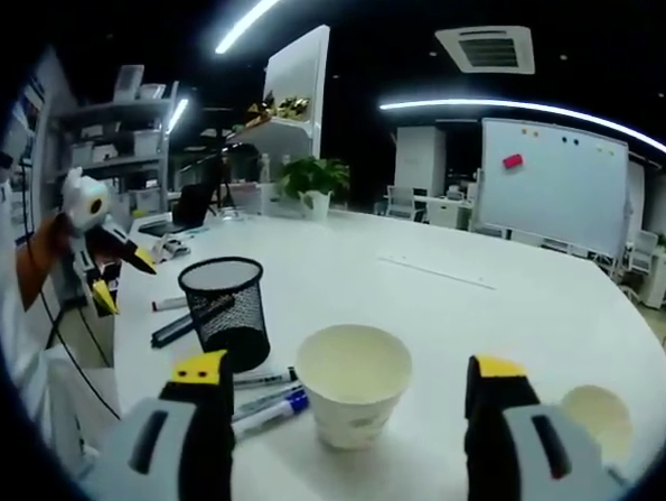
- Not the pixel distance, the real one: how far is the paper cup at pixel (353, 383) from the pen holder at pixel (224, 309)? Reply in plain English.
- Between the paper cup at pixel (353, 383) and the pen holder at pixel (224, 309), the distance is 128 mm.
- Quick one: depth of the markers at pixel (266, 397)? Reply in plain English.
- The markers at pixel (266, 397) sits 168 mm from the camera.
- distance the spot at (227, 343) and the markers at pixel (266, 397)
Reply in plain English.
- The segment joining the spot at (227, 343) and the markers at pixel (266, 397) has a length of 63 mm.
